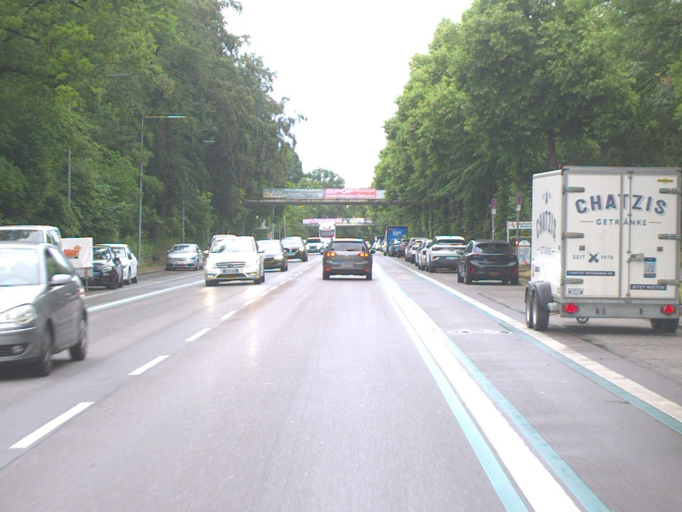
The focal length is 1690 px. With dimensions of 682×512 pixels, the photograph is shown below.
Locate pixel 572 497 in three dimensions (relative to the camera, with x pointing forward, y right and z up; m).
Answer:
(9.60, 1.32, -1.36)

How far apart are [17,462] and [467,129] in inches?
2382

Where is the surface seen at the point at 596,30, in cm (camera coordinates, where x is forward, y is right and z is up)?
(5538, 838, 733)

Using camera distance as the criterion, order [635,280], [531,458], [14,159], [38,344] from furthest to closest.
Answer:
1. [14,159]
2. [635,280]
3. [38,344]
4. [531,458]

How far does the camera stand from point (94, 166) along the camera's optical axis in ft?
223

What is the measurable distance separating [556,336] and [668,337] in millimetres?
1722

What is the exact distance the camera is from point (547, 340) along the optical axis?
24502 millimetres

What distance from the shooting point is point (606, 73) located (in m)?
54.3

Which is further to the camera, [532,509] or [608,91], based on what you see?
[608,91]

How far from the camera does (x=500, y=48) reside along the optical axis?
5594cm

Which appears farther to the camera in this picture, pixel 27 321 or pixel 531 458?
pixel 27 321

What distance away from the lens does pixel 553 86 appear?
2212 inches

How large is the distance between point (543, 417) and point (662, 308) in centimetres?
1197

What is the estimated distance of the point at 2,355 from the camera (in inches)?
699

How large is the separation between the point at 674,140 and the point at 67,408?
59.4 meters

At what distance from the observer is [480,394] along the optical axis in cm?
1590

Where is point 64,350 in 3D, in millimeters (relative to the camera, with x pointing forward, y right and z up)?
(18232, -2984, -1009)

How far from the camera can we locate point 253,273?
54.1m

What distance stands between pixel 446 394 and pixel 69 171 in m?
48.4

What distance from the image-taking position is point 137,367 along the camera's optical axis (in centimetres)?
1885

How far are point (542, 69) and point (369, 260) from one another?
872 cm

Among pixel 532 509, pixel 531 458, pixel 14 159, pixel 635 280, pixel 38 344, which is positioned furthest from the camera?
pixel 14 159
